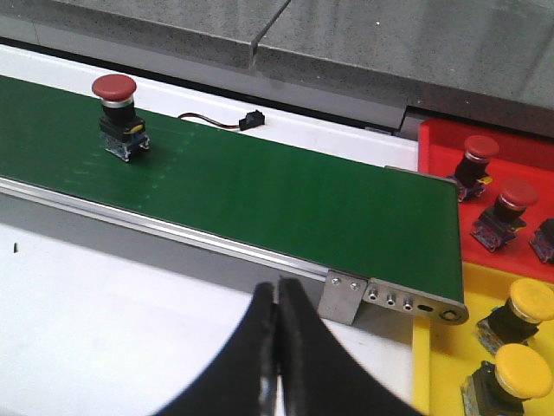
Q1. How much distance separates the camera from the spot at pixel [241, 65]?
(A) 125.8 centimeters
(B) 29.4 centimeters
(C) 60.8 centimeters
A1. C

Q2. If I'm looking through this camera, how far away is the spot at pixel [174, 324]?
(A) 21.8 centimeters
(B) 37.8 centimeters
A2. B

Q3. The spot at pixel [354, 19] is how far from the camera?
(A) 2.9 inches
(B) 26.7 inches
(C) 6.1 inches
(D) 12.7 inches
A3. B

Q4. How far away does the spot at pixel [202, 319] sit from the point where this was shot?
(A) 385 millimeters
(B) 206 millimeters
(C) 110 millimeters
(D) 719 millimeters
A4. A

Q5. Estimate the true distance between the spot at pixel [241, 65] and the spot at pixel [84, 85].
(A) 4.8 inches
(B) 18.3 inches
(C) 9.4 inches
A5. C

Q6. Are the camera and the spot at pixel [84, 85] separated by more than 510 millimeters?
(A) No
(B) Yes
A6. B

